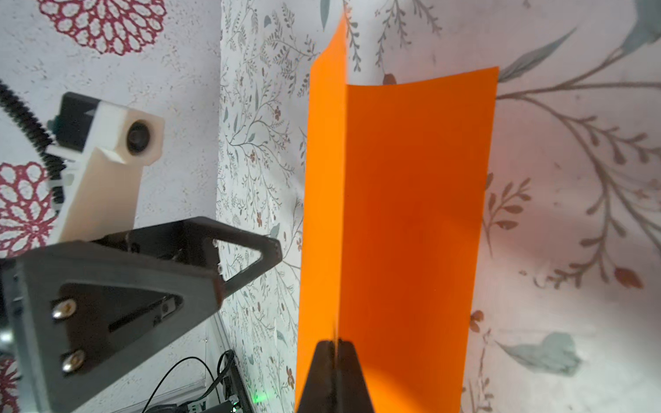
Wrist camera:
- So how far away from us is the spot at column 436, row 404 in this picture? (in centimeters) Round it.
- 14 centimeters
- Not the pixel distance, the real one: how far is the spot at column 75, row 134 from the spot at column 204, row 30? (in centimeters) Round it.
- 45 centimeters
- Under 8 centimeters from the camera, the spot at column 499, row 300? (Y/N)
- N
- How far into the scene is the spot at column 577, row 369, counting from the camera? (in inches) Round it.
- 4 inches
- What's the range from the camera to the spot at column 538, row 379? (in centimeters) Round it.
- 11 centimeters
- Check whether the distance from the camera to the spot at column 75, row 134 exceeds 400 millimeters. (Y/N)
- N
